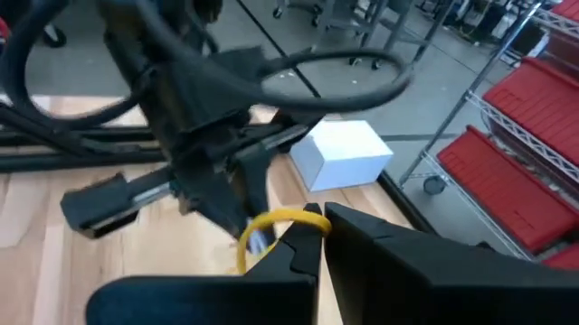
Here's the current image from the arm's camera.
The true width of the white box near <342, 154> is 12.7 centimetres.
The white box near <342, 154> appears at a camera distance of 49.8 centimetres.
The true length of the white box near <342, 154>, not its pixel size, is 18.0 centimetres.
